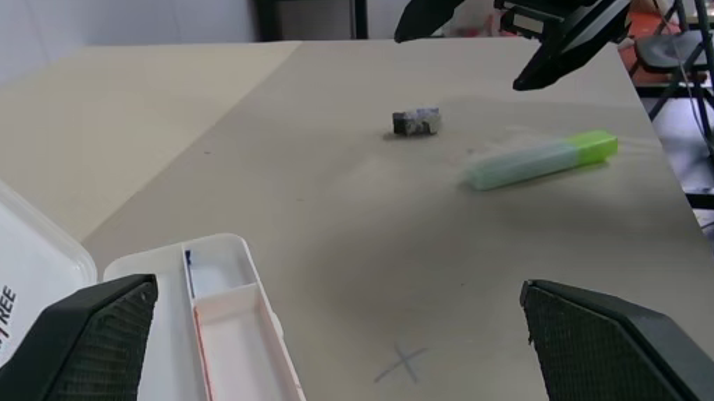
the pale marker length (metres): 0.11
the faint pencilled cross/the pale marker closer to camera: faint pencilled cross
